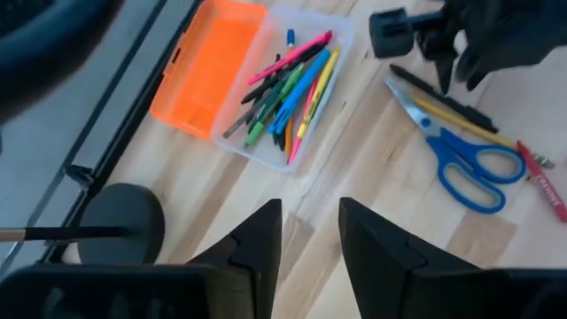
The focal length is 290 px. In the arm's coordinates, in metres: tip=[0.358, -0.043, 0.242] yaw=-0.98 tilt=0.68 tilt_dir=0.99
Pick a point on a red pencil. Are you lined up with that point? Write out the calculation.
Red pencil: pixel (540, 177)
Going straight down, the gripper lands at: (358, 233)
Error right in the image: about 0.185 m
Error up in the image: about 0.052 m
Image right, in the arm's axes = (cos(yaw), sin(yaw)) = (cos(-0.98), sin(-0.98)) = (0.557, -0.830)
Image up, in the arm's axes = (-sin(yaw), cos(yaw)) = (0.830, 0.557)
Move = error right * image right + error up * image up = 0.185 * (0.557, -0.830) + 0.052 * (0.830, 0.557) = (0.146, -0.125) m
Target = tip + move = (0.358, -0.043) + (0.146, -0.125) = (0.504, -0.168) m
Distance to move = sqrt(0.146^2 + (-0.125)^2) = 0.192 m
Lined up (within 0.02 m)? 0.192 >= 0.02, so no
